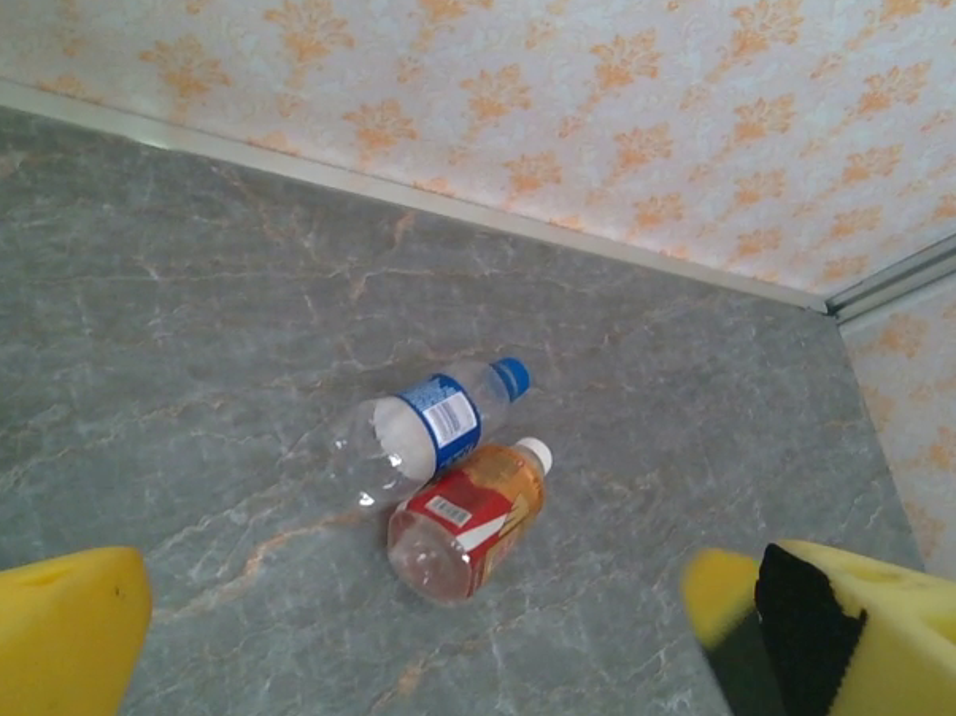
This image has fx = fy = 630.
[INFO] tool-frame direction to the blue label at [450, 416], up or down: Down.
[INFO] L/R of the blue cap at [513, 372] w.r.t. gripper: Right.
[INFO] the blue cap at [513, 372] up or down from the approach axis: Down.
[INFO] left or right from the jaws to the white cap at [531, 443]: Right.
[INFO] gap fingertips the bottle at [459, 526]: 25 centimetres.
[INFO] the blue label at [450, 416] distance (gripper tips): 29 centimetres.
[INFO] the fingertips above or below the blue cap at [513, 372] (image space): Below.
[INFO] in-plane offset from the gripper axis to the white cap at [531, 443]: Right 6 centimetres, down 18 centimetres.
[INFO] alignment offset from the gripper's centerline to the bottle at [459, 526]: Right 1 centimetre, down 16 centimetres.
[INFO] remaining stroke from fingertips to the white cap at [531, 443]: 29 centimetres.
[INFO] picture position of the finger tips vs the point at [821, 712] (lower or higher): Higher.
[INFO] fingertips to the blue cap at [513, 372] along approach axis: 32 centimetres.
